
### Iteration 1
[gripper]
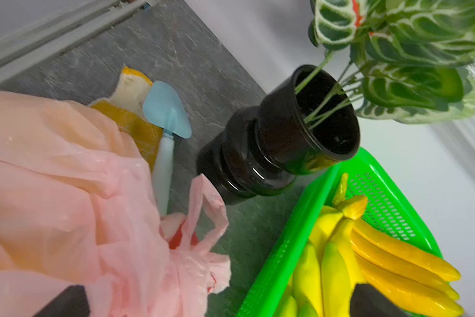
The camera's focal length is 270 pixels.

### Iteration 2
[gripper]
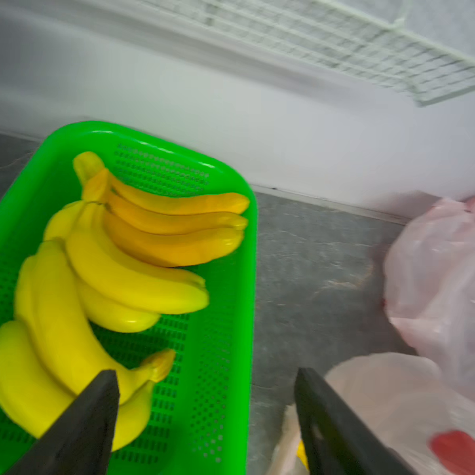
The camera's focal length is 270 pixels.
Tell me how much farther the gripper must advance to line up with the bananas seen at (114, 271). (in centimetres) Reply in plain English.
Something like 15.7 centimetres.

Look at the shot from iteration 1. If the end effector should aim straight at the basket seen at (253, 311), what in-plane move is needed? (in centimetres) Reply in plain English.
3.8 centimetres right and 14.7 centimetres down to line up with the basket seen at (253, 311).

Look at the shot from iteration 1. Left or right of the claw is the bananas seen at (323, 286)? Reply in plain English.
Right, as far as I can tell.

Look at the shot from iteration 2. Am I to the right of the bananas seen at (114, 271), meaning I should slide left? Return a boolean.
true

